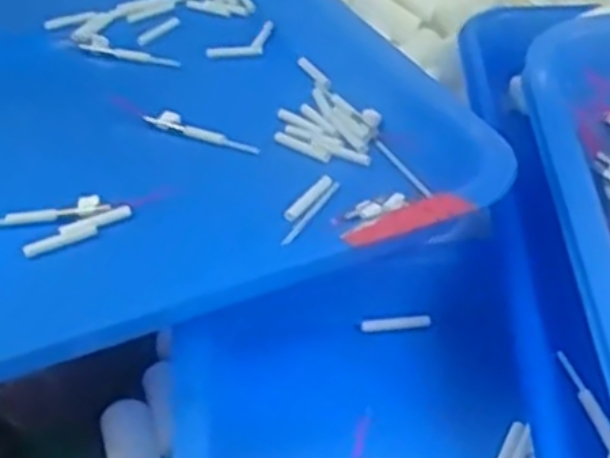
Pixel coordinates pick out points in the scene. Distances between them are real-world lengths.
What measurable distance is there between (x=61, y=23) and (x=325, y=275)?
0.889 feet

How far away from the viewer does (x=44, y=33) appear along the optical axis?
22.08 inches

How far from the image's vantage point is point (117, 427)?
0.382m

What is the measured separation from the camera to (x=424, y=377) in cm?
40.1

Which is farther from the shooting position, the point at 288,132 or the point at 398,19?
the point at 398,19

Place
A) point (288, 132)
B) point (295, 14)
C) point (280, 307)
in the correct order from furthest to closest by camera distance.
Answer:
point (295, 14) > point (288, 132) > point (280, 307)

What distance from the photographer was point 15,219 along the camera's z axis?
1.301 feet

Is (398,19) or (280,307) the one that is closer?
(280,307)

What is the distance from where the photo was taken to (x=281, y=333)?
0.378 metres

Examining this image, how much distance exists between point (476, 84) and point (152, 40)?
18.7cm

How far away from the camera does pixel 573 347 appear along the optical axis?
35.1cm

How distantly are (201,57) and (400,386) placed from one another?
8.80 inches

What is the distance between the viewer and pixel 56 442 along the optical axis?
38.4cm

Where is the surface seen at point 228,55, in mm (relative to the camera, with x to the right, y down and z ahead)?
(-41, -95, 514)

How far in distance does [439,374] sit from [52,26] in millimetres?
316

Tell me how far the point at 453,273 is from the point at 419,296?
0.018 metres

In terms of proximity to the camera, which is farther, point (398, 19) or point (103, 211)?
point (398, 19)

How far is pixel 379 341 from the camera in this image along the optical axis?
39.7cm

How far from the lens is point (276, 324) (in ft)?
1.236

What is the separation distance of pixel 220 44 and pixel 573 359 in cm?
27.8

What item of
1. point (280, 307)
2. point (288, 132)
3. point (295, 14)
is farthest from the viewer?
point (295, 14)

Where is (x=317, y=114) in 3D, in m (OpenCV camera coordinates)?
(0.006, -0.055, 0.454)

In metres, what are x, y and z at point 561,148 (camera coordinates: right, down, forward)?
(0.110, -0.034, 0.398)
